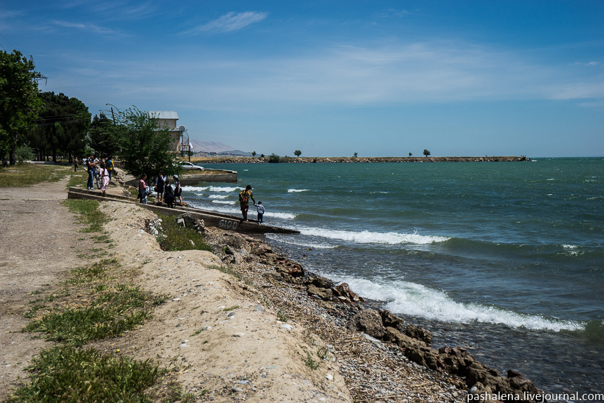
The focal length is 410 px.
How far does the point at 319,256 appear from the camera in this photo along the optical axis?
52.7ft

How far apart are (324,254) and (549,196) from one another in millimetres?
34160

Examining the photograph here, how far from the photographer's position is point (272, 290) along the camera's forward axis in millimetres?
9742

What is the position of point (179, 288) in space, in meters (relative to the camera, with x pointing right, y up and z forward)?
(-2.14, -1.52, 7.16)

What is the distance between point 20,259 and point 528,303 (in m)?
12.5

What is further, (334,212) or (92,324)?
(334,212)

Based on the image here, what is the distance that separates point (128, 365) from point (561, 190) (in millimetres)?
54003

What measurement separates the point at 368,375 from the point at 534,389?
9.09 feet

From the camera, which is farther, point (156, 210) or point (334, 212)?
point (334, 212)

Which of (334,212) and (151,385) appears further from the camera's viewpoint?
(334,212)

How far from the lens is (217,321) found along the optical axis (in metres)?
5.66

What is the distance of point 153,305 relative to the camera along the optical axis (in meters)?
6.56

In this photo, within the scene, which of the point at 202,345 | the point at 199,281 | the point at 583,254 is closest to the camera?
the point at 202,345

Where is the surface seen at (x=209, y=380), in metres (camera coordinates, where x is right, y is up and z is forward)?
(-0.96, -1.87, 4.28)

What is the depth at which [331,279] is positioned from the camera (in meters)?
12.7

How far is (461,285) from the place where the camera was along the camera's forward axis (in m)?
12.5

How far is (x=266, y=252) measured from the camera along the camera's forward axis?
50.2ft

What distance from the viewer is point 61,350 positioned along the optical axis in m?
4.89

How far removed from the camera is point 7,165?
44.1 metres

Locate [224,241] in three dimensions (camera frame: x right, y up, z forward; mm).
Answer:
(-2953, -1529, 15750)

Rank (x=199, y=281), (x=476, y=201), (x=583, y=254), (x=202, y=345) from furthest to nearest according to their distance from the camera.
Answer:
(x=476, y=201)
(x=583, y=254)
(x=199, y=281)
(x=202, y=345)

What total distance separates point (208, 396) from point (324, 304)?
5.68m

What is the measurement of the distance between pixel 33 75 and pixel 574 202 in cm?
4984
